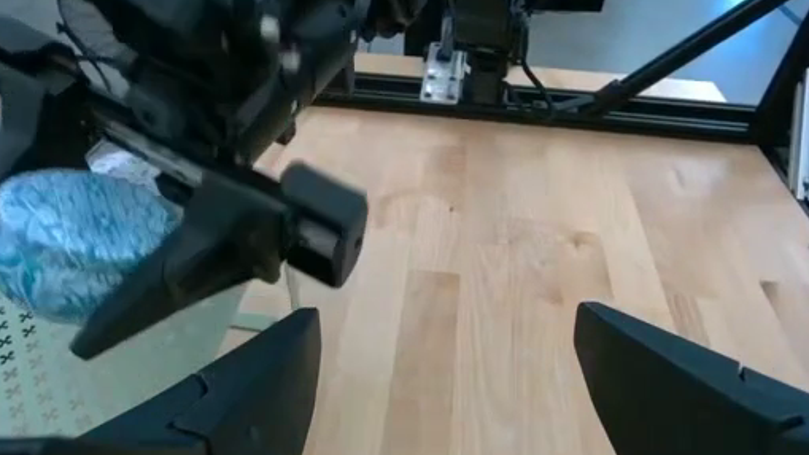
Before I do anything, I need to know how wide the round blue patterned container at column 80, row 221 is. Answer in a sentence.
A gripper closing on the round blue patterned container at column 80, row 221 needs an opening of about 5.3 centimeters.
